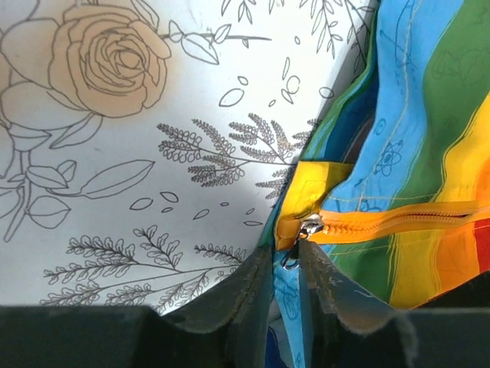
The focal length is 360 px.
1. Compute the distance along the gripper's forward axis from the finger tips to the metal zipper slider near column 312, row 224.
Roughly 1.1 cm.
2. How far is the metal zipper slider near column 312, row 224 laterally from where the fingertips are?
Right by 1.2 cm.
